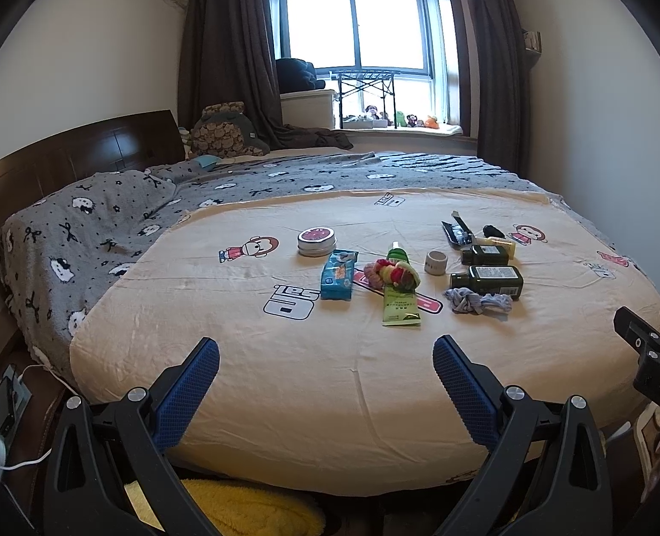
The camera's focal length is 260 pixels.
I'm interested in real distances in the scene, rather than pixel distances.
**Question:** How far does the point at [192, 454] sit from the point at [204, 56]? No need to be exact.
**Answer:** Approximately 85 in.

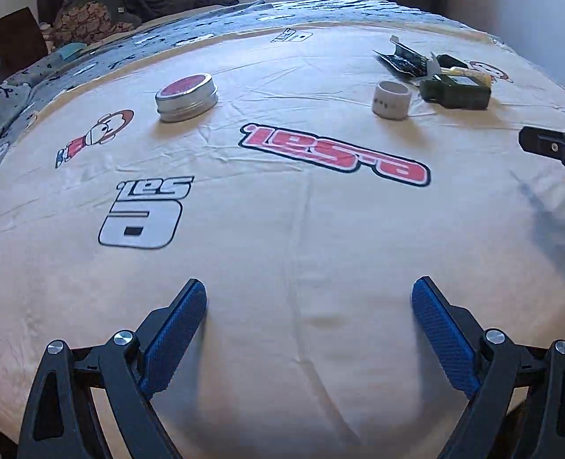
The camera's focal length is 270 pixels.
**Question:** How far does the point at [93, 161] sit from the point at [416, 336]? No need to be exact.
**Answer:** Approximately 12 in.

